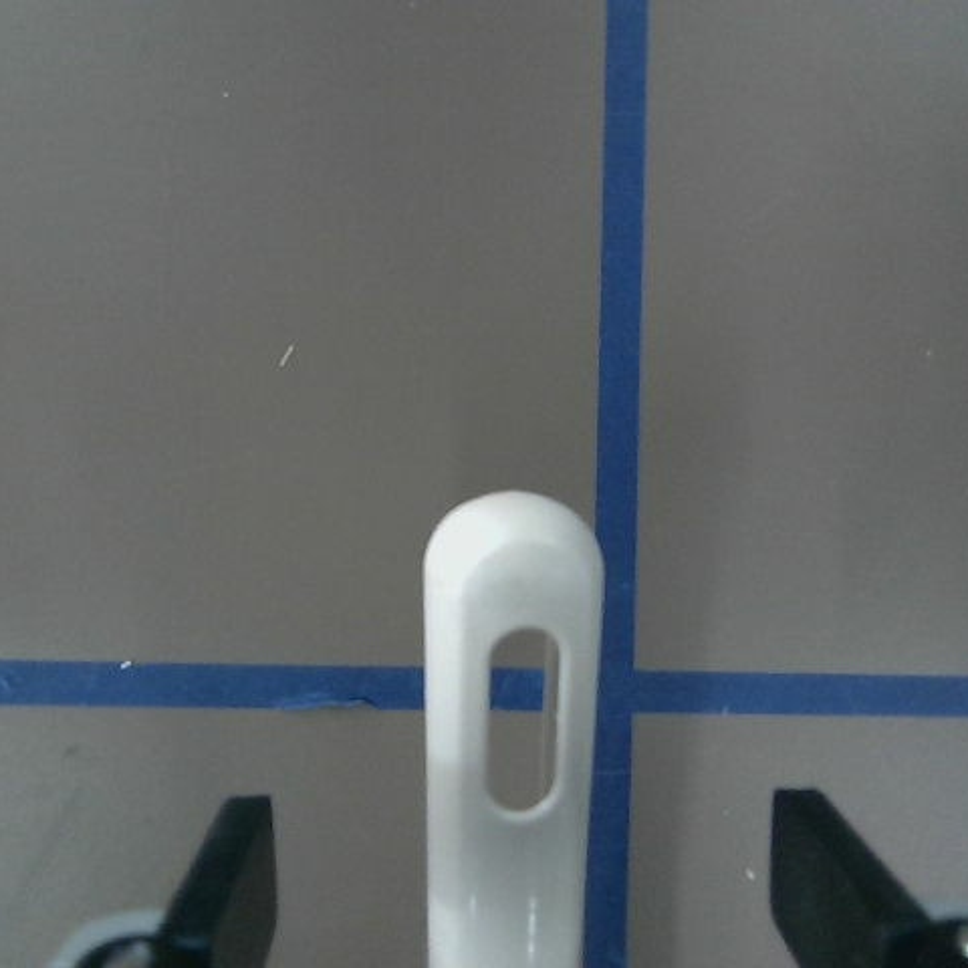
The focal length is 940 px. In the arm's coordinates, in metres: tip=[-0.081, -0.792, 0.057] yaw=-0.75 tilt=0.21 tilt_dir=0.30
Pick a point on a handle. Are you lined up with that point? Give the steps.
Handle: at (511, 563)
Spot straight below the gripper: (482, 760)
Error right in the image ≈ 0.007 m
Error up in the image ≈ 0.045 m
Image right, in the arm's axes = (cos(yaw), sin(yaw)) = (cos(-0.75), sin(-0.75)) = (0.732, -0.682)
Image up, in the arm's axes = (-sin(yaw), cos(yaw)) = (0.682, 0.732)
Move = error right × image right + error up × image up = 0.007 × (0.732, -0.682) + 0.045 × (0.682, 0.732) = (0.036, 0.028) m
New position = tip + move = (-0.081, -0.792) + (0.036, 0.028) = (-0.045, -0.764) m
Distance to move = √(0.036² + 0.028²) = 0.046 m
Lined up (within 0.02 m)? 0.046 ≥ 0.02, so no
